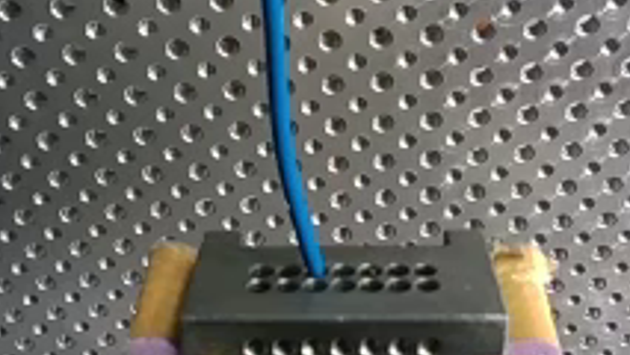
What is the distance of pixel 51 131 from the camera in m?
0.370

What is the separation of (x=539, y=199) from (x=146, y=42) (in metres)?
0.182

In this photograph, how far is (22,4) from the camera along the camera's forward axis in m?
0.334

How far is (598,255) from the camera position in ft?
1.360

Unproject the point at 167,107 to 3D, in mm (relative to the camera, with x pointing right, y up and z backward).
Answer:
(-60, 28, -363)

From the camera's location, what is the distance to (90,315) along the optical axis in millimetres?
432

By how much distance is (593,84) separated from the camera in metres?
0.356

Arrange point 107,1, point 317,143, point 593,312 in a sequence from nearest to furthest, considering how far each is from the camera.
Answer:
point 107,1 → point 317,143 → point 593,312

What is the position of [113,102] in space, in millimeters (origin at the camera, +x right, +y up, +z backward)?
(-81, 30, -360)

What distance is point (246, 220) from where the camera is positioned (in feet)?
1.307

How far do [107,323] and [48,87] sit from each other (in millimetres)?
132

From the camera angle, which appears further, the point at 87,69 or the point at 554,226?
the point at 554,226

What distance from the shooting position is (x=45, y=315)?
431 mm

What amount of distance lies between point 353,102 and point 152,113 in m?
0.083

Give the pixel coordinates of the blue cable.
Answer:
(276, 36)

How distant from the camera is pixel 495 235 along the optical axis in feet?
1.329

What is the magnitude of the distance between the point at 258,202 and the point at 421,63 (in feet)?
0.329

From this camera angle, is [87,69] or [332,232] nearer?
[87,69]
